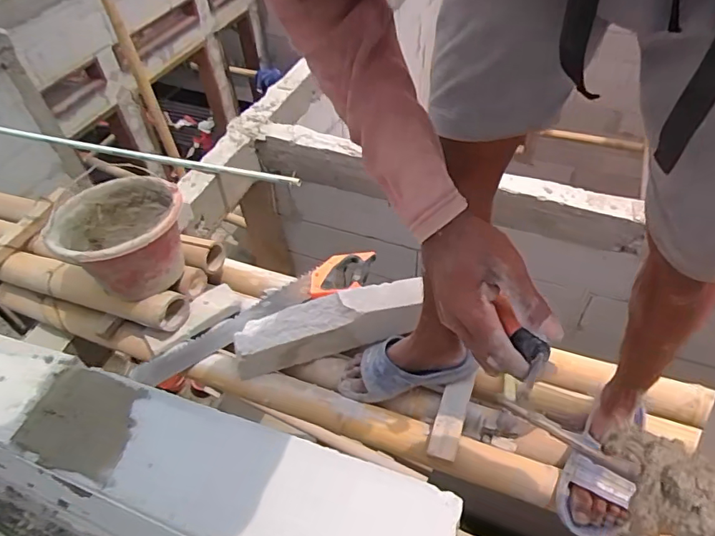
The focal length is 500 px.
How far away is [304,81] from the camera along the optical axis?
6.282ft

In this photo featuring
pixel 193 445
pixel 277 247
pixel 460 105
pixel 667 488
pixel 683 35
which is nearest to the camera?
pixel 667 488

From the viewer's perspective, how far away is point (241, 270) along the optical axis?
1.139 m

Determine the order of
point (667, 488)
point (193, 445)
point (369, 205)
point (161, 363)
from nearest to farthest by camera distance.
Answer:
point (667, 488), point (193, 445), point (161, 363), point (369, 205)

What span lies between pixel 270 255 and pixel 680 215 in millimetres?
1729

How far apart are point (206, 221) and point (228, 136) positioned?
0.320m

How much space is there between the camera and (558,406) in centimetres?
84.5

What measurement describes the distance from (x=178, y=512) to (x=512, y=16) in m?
0.489

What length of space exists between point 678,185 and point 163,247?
80.8 centimetres

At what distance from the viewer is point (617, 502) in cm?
72.3

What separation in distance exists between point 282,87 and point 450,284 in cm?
157.4

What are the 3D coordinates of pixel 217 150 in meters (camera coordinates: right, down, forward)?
(-0.440, -0.369, 1.580)

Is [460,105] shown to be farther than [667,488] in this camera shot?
Yes

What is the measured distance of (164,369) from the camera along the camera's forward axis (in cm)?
96.8

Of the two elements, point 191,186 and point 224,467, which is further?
point 191,186

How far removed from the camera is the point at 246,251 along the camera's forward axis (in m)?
2.021

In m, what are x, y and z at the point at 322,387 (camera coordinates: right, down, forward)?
(-0.066, 0.226, 0.941)

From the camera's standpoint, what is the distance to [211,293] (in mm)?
1052

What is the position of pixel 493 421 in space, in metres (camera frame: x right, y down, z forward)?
(0.234, 0.265, 0.852)

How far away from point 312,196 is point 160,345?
0.905 metres

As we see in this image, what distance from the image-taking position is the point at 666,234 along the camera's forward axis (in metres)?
0.506

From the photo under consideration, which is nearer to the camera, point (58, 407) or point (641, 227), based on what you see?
point (58, 407)

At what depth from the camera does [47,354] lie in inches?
15.22
